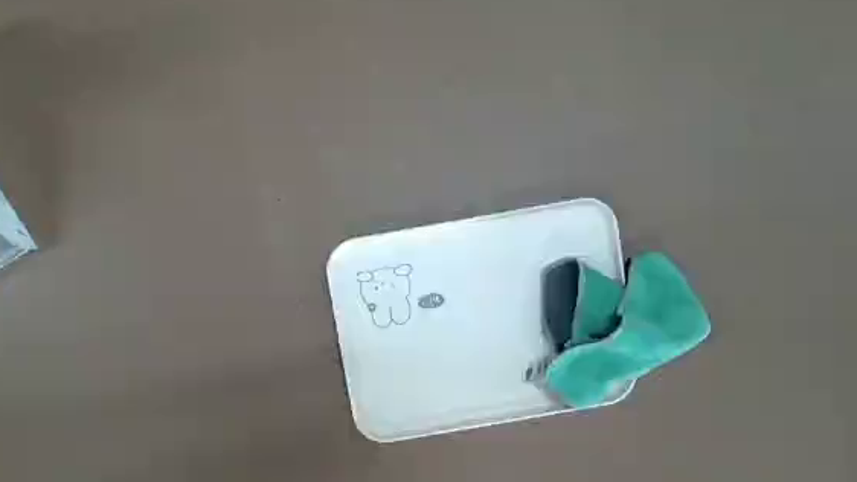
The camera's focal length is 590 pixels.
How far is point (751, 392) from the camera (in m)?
0.64
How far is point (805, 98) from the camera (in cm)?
61.0
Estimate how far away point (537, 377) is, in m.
0.64
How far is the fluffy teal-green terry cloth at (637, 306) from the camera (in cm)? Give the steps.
Physical size ≈ 15.1 cm
Endpoints: (560, 352), (685, 279)
Size in the image = √((685 - 560)² + (352 - 279)²) = 145 px
Depth = focal length · physical size / size in the image = 590 · 15.1 / 145 = 61.4 cm
